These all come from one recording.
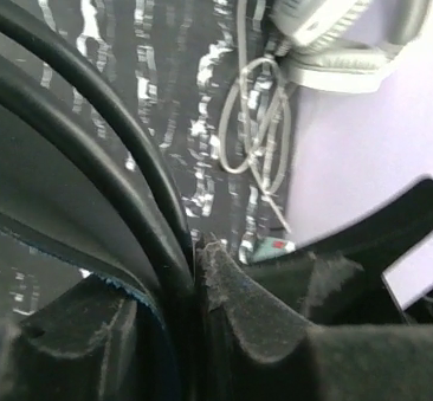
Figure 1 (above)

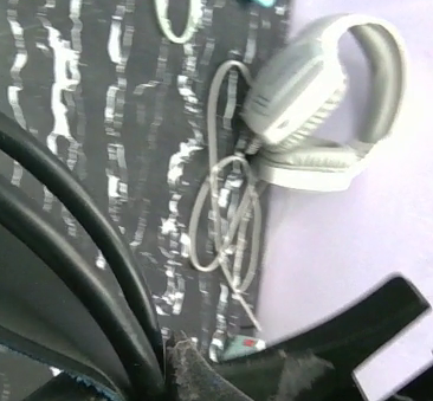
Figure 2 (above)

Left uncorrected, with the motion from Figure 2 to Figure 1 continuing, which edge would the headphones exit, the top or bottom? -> Top.
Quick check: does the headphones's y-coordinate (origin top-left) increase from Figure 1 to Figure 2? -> Yes.
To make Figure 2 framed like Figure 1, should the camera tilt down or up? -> Down.
